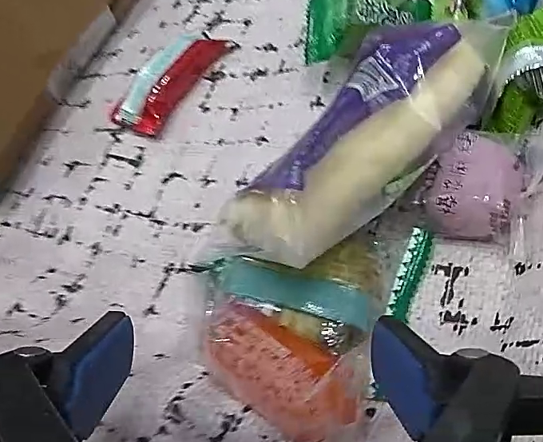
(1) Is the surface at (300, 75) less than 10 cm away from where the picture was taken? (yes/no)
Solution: No.
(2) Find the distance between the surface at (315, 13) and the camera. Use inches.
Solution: 10.3
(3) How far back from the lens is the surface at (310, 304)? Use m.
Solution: 0.199
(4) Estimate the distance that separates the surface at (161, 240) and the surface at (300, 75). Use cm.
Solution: 10.5
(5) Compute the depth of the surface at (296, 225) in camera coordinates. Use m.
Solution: 0.185
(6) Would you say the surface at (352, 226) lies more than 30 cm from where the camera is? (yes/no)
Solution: No.
